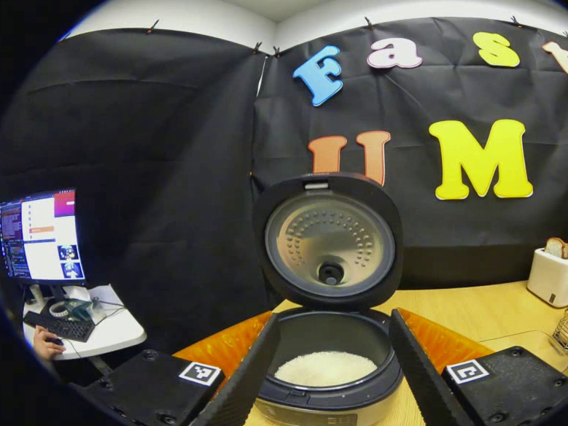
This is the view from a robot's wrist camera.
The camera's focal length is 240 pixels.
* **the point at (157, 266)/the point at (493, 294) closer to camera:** The point at (493, 294)
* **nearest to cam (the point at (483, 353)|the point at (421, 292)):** The point at (483, 353)
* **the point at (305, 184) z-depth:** 274mm
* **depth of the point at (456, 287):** 560mm
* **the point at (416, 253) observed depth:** 614mm
